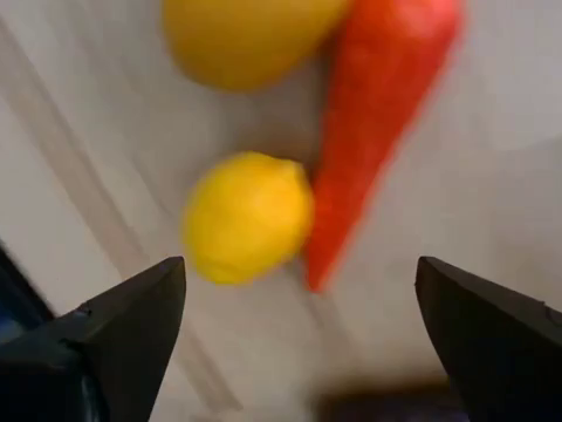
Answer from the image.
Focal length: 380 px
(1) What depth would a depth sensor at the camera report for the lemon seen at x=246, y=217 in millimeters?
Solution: 167 mm
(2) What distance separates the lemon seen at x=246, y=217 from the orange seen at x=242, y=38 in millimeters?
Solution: 73 mm
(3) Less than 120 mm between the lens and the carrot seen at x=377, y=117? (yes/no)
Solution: no
